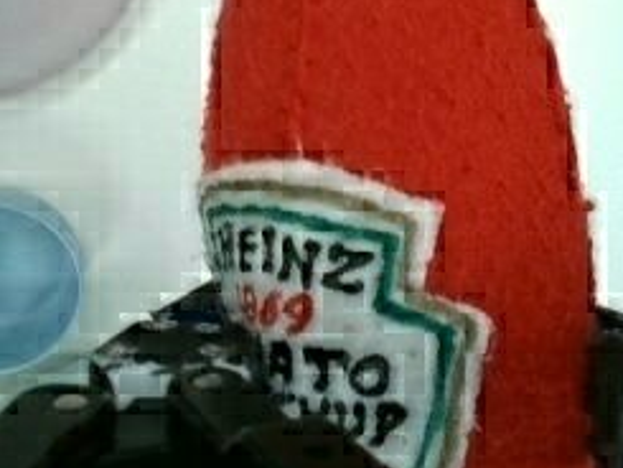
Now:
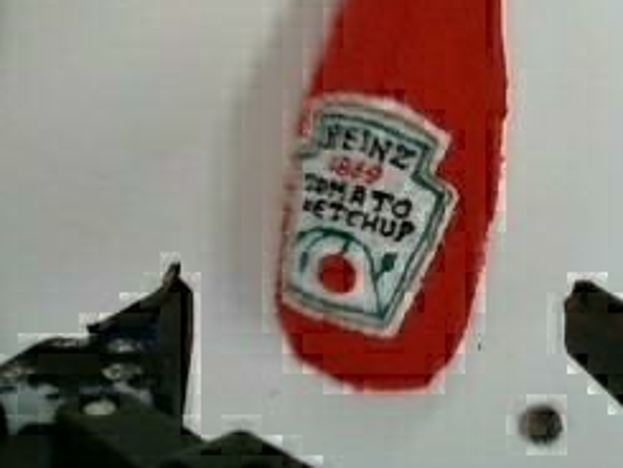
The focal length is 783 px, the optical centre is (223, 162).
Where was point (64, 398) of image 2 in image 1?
on the gripper
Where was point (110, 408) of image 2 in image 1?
on the gripper
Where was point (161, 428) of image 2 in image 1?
on the gripper
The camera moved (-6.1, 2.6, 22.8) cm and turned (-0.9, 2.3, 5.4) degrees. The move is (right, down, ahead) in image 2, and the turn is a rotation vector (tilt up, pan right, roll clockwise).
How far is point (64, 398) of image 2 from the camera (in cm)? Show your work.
Same point in image 1: it moves with the camera, so can't triangulate
Depth by eye ~ 10.5 cm
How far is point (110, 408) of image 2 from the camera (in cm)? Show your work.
Same point in image 1: it moves with the camera, so can't triangulate
Depth by eye ~ 9.9 cm
